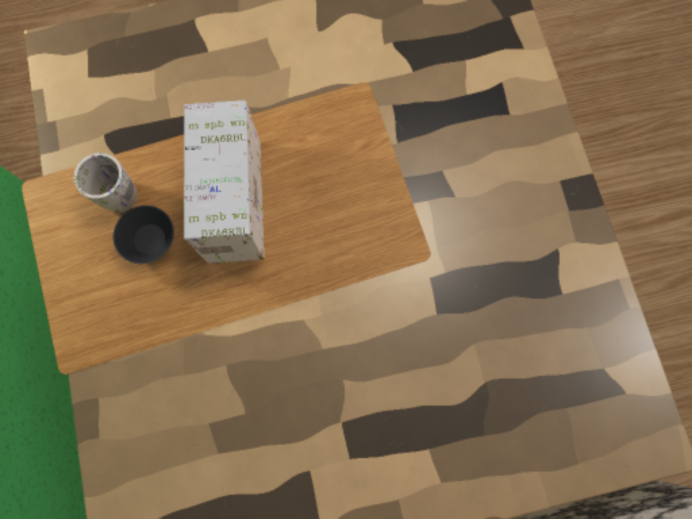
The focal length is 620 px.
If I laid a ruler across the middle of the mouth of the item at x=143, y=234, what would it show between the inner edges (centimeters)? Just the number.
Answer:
7.7
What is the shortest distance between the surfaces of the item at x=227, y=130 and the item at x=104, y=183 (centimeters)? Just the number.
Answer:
9.0
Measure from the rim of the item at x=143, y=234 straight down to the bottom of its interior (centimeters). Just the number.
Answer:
2.4
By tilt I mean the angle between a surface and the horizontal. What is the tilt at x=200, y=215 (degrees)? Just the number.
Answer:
0
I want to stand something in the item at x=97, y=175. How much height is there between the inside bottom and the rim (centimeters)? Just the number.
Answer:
7.1
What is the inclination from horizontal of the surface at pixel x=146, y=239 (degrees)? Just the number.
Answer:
0
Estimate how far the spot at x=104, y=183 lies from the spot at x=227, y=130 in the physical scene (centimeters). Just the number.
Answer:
21.8
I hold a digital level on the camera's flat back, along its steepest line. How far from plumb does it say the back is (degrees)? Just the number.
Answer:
76
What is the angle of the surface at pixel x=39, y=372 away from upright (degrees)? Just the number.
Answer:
0
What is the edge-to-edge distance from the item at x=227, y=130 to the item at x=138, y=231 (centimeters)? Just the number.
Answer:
3.8
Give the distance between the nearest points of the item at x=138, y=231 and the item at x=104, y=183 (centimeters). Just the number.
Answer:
1.0
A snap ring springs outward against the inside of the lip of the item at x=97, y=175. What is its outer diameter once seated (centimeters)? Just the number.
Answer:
5.4
